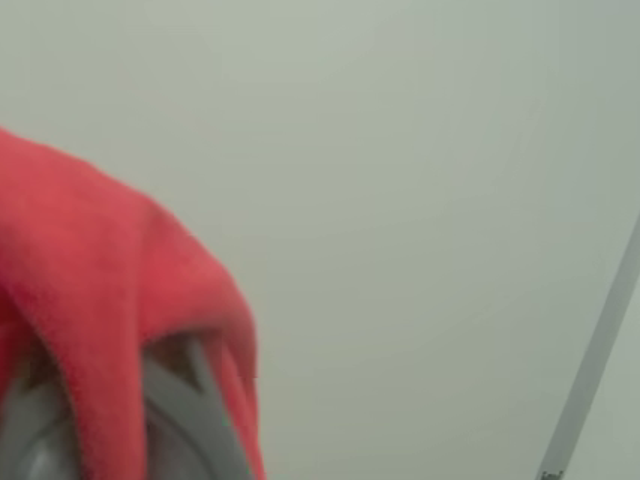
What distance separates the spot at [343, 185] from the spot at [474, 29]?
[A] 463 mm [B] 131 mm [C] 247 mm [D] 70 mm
[C]
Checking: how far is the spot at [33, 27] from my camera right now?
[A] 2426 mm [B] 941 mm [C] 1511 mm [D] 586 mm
[D]
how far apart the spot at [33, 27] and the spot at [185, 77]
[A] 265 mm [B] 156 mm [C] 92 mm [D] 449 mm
[B]
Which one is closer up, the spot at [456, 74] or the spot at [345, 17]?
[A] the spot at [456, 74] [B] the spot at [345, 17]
[B]
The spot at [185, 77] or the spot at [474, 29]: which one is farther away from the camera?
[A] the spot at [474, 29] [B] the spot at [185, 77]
[A]
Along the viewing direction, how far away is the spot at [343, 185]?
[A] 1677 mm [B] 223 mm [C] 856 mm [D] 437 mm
[C]
